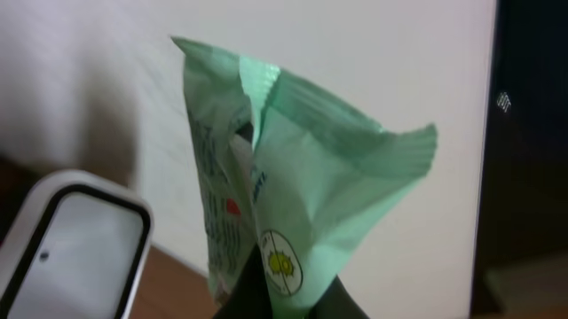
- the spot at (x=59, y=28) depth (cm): 16
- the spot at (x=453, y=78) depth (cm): 21
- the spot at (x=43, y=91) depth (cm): 19
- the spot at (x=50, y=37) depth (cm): 17
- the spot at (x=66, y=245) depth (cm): 16
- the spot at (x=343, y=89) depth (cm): 21
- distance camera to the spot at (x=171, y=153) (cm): 24
